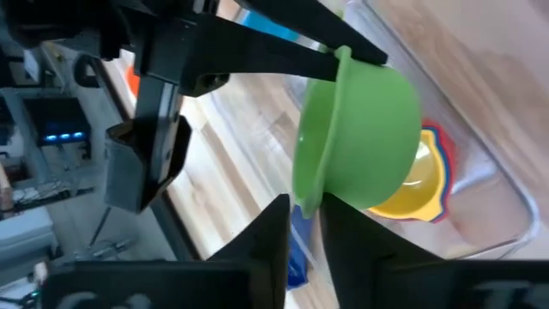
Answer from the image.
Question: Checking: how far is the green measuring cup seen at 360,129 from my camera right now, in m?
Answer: Somewhere near 0.103 m.

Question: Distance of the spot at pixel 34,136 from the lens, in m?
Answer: The camera is 3.040 m from the spot at pixel 34,136.

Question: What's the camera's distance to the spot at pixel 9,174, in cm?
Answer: Somewhere near 302.7 cm.

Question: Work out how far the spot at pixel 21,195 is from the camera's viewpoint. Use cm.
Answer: I'd say 313.0 cm.

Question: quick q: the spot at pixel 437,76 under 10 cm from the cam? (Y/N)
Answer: N

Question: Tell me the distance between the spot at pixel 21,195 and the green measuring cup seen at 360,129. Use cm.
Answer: Looks like 424.9 cm.

